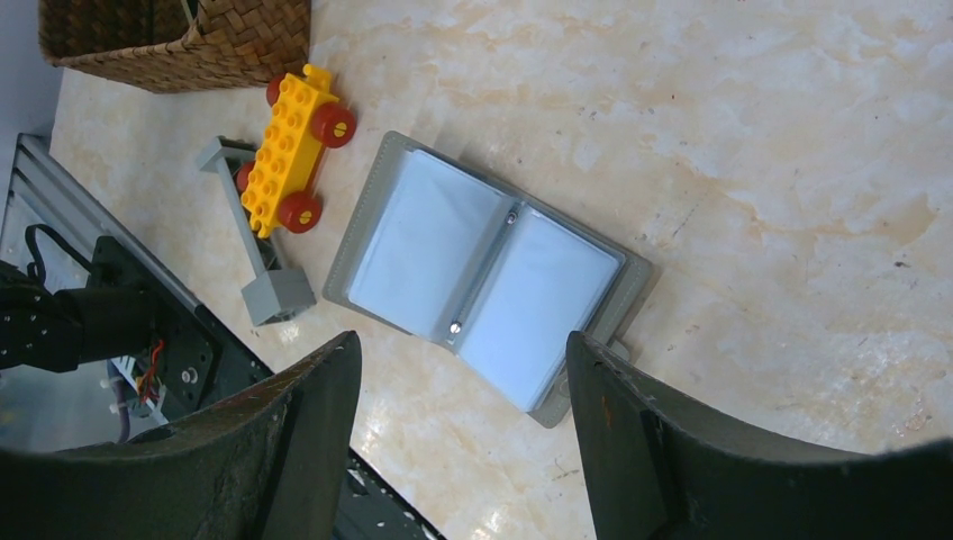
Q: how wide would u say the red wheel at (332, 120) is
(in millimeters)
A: 27 mm.
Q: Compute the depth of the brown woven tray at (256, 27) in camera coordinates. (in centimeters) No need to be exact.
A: 31 cm.
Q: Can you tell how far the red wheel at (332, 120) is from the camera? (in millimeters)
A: 302 mm.
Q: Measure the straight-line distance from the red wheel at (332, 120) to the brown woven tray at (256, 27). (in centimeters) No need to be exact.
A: 8 cm.
